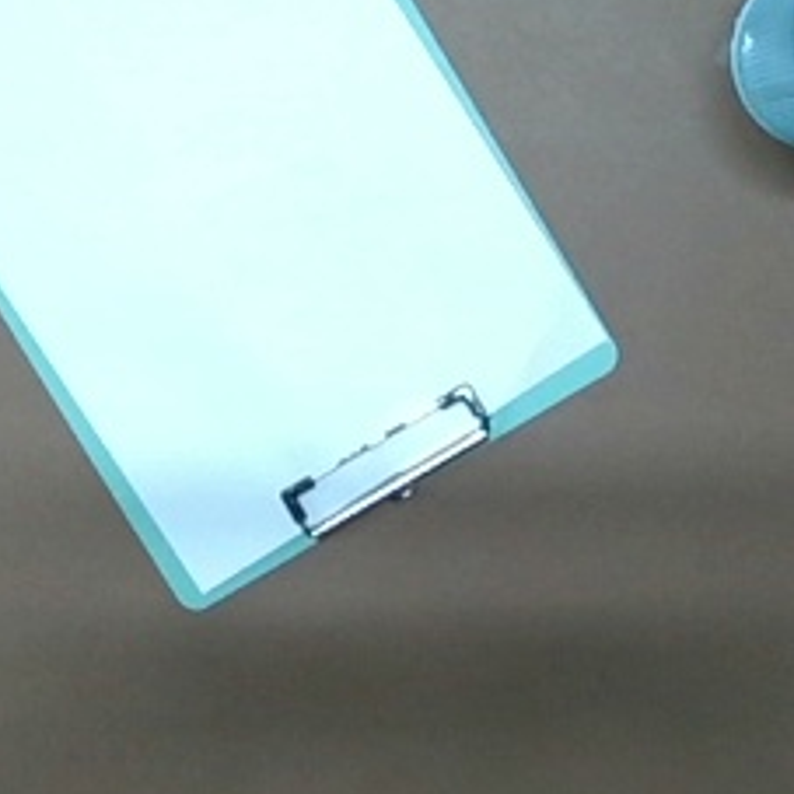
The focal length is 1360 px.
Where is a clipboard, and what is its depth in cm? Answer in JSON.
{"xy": [180, 117], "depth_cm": 58.2}
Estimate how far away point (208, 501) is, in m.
0.60
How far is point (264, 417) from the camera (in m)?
0.59
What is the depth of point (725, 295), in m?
0.58
